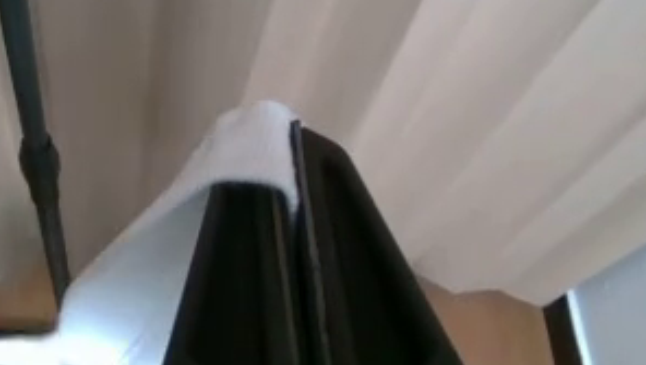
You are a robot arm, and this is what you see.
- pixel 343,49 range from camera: 844 millimeters
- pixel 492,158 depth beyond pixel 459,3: 312 millimeters
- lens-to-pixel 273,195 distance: 111 millimeters
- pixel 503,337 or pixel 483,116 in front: Pixel 483,116
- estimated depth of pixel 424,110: 951 millimeters
